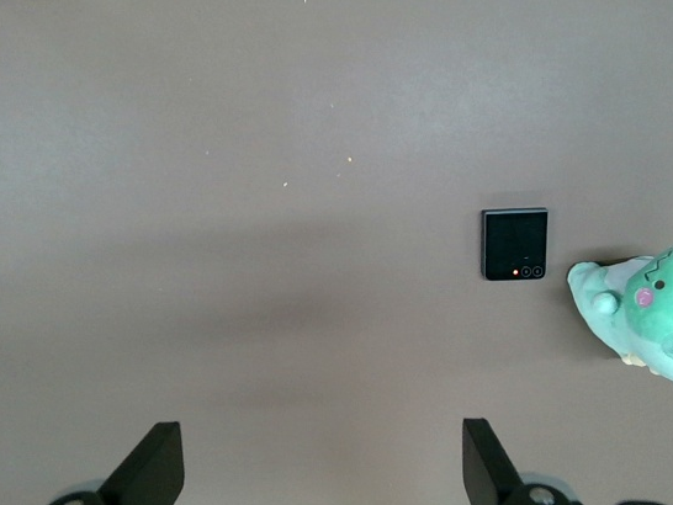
Input: Is the green plush dinosaur at pixel <672, 315> or is the point at <210, 423> the farther one from the camera?
Output: the point at <210, 423>
Input: Based on this photo, what's the distance between the point at <530, 112> and the green plush dinosaur at pixel <672, 315>? [centimeters]
Output: 25.9cm
Input: i need the depth for the point at <530, 112>
[centimeters]
Output: 52.7cm
Input: What's the camera's distance to the point at <274, 16>? [centimeters]
Output: 53.1cm
